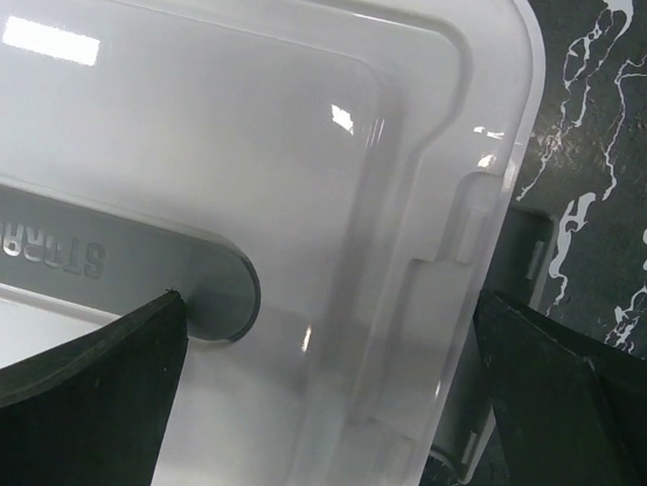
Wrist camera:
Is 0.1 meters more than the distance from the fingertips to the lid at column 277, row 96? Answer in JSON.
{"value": true}

